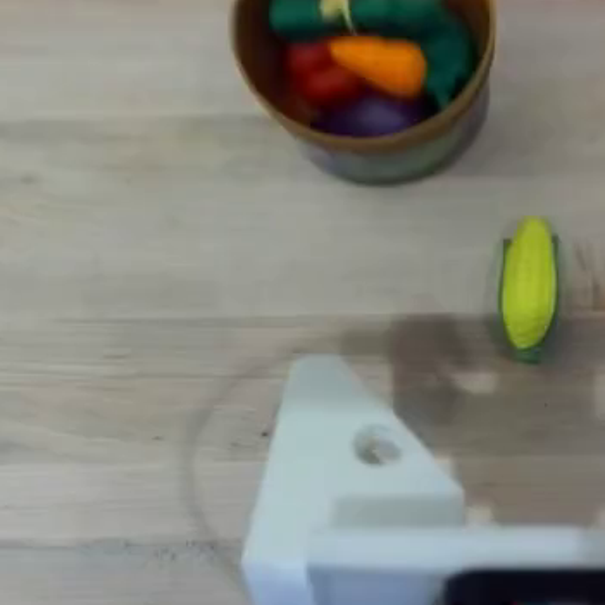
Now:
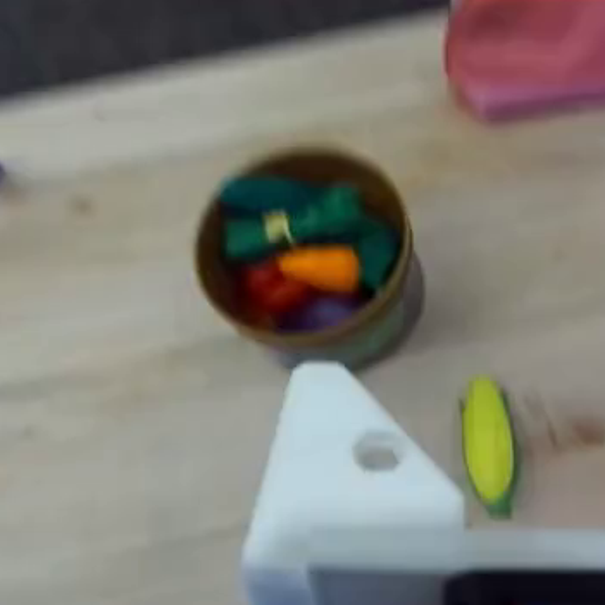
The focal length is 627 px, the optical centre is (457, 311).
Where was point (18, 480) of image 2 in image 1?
[22, 232]
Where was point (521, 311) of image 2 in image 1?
[592, 151]
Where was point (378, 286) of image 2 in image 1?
[442, 98]
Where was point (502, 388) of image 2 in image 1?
[554, 235]
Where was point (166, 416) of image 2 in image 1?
[184, 193]
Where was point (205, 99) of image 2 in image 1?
out of view
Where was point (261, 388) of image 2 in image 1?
[290, 183]
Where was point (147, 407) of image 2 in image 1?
[164, 180]
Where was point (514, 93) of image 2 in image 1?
out of view
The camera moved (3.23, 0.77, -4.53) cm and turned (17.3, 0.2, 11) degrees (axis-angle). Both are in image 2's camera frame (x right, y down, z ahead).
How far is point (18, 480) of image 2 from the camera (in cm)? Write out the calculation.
Same point in image 1: (22, 232)
Lens distortion: small
With the camera's turn undone = (22, 232) rotated by (-17.3, -0.2, -11) degrees = (18, 510)
Parallax in y = 510 − 480 = 30 px
Pixels from centre = 510 − 311 = 199 px
Depth = (focal length × move down − pixels from centre × move ahead) ÷ parallax = (627 × 0.77 − 199 × (-4.53)) ÷ 30 = (482.79 − (-901.47)) ÷ 30 = 1384.26 ÷ 30 = 46.1 cm
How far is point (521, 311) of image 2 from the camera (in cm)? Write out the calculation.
Same point in image 1: (592, 151)
Lens distortion: small
With the camera's turn undone = (592, 151) rotated by (-17.3, -0.2, -11) degrees = (571, 321)
Parallax in x = 571 − 521 = 50 px
Pixels from centre = 571 − 457 = 114 px
Depth = (focal length × move right − pixels from centre × move ahead) ÷ parallax = (627 × 3.23 − 114 × (-4.53)) ÷ 50 = (2025.21 − (-516.42)) ÷ 50 = 2541.63 ÷ 50 = 50.8 cm
